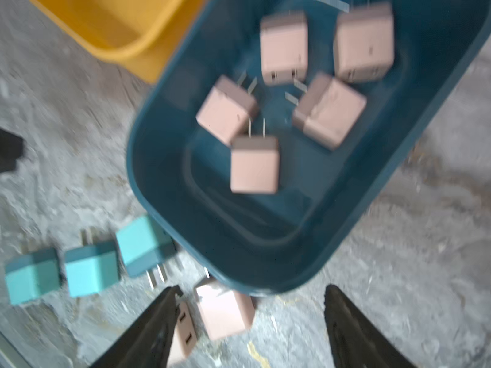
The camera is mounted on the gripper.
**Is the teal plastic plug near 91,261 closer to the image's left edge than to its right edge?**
Yes.

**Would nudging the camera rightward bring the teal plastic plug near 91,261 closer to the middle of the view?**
No.

